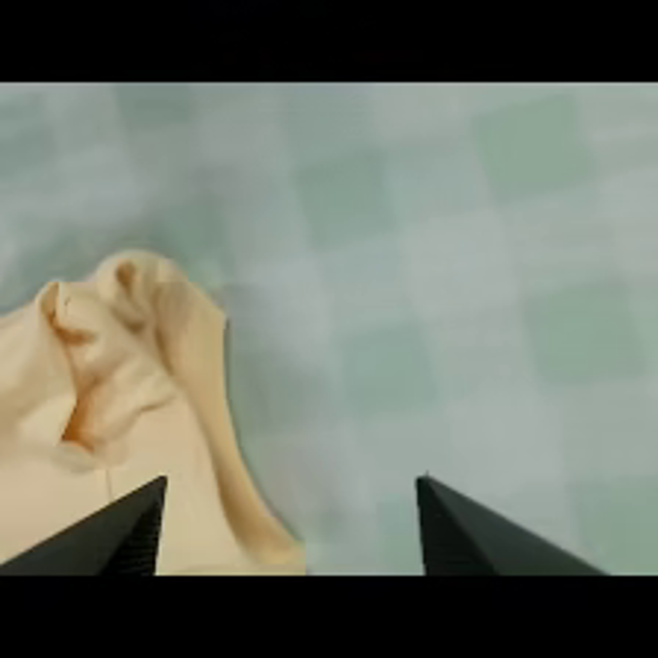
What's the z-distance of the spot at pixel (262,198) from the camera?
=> Maybe 323 millimeters.
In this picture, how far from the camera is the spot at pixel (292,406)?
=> About 318 millimeters from the camera.
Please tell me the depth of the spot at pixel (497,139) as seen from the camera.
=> About 286 millimeters.
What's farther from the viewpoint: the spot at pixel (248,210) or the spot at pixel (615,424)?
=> The spot at pixel (248,210) is further away.
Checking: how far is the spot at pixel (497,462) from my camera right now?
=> Estimated at 290 millimeters.
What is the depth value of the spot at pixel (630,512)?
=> It's 275 millimeters away.
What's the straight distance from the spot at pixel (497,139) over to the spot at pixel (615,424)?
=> I get 128 millimeters.
